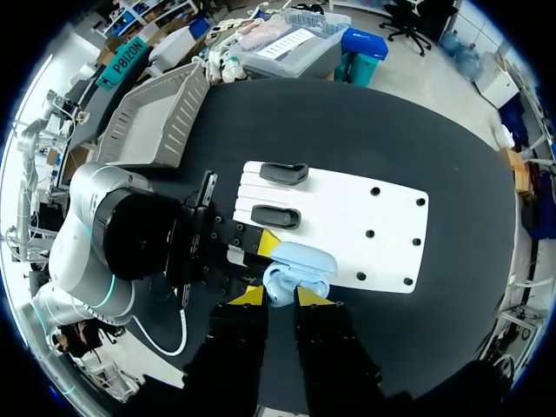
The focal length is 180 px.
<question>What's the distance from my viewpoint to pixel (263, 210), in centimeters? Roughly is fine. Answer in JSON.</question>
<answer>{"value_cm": 24}</answer>
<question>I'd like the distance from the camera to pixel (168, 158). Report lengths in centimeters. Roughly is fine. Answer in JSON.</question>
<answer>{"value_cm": 28}</answer>
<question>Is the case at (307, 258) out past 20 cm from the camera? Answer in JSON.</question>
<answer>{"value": false}</answer>
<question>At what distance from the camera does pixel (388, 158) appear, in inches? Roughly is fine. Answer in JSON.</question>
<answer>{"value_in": 10}</answer>
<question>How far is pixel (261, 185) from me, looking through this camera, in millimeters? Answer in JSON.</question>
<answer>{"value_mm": 270}</answer>
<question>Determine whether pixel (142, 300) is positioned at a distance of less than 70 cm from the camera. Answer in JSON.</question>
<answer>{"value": true}</answer>
